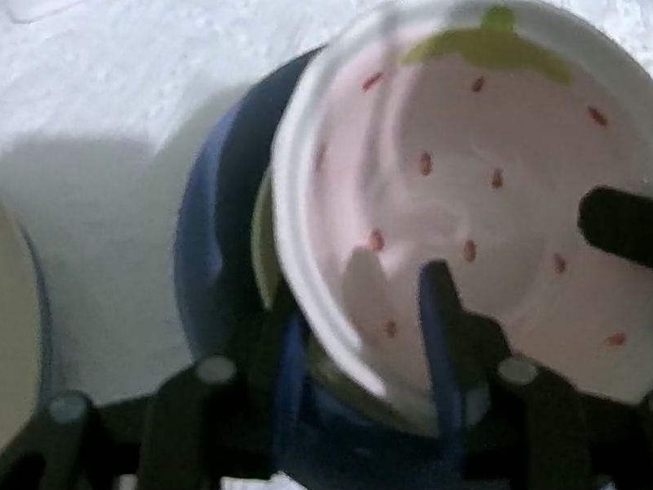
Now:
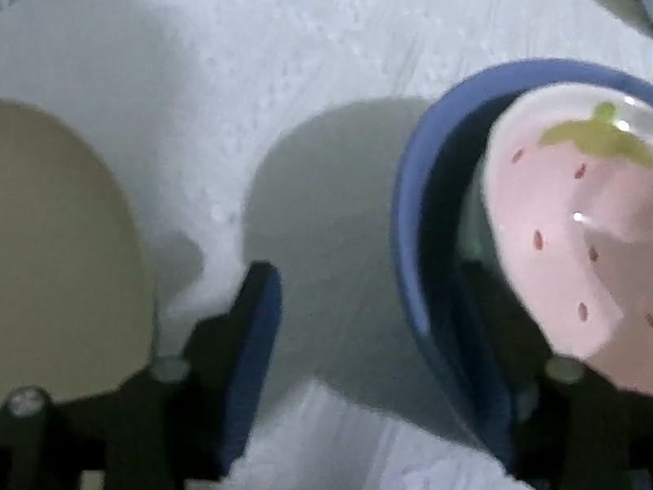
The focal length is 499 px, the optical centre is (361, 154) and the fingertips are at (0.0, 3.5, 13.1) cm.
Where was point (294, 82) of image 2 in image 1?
[181, 84]
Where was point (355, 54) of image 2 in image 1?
[241, 44]
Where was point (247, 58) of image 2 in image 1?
[138, 69]
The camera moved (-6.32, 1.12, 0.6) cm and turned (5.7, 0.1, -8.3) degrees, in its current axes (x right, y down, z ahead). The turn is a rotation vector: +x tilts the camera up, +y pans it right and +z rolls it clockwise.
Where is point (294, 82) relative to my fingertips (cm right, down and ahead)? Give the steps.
Same point in image 1: (181, 84)
Lens distortion: too large to triangulate
Estimated depth ≈ 27.0 cm
Right of the camera = (x − centre x) × depth ÷ focal length = (294 − 361) × 27.0 ÷ 499 = -3.6 cm
Down from the camera = (y − centre y) × depth ÷ focal length = (82 − 154) × 27.0 ÷ 499 = -3.9 cm
From the fingertips = (right, down, depth) − fingertips = (-3.6, -3.9, 27.0) − (0.0, 3.5, 13.1) = (-3.6, -7.4, 13.9) cm
Between the fingers? no
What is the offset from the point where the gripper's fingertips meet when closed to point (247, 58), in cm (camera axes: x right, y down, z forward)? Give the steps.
Same point in image 1: (138, 69)
Lens distortion: too large to triangulate
Estimated depth ≈ 27.8 cm
Right of the camera ≈ -6.5 cm
Down from the camera ≈ -5.5 cm
From the fingertips = (right, down, depth) − fingertips = (-6.5, -5.5, 27.8) − (0.0, 3.5, 13.1) = (-6.5, -9.0, 14.7) cm
Between the fingers? no
